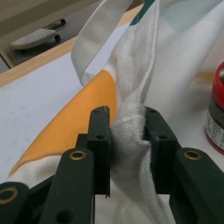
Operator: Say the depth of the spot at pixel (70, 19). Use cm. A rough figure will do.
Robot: 201 centimetres
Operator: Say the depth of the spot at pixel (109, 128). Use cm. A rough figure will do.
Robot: 9 centimetres
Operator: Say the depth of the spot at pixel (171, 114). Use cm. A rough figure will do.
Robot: 24 centimetres
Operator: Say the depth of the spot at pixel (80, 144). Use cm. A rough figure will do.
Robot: 8 centimetres
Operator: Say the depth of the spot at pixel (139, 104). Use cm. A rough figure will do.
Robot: 9 centimetres
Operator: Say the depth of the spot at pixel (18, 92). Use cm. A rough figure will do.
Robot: 34 centimetres
